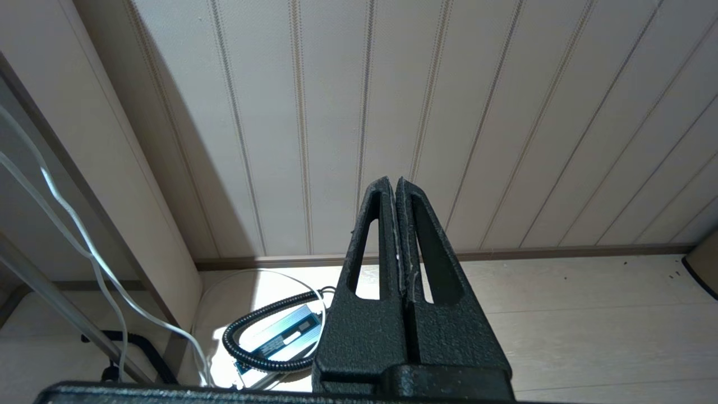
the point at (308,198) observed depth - 810 mm
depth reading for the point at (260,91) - 624 mm
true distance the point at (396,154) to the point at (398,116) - 86 mm
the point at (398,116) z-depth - 652 mm
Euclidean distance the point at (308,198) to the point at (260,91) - 267 mm
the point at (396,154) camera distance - 716 mm
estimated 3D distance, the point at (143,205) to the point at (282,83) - 335 mm
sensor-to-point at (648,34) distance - 525 mm
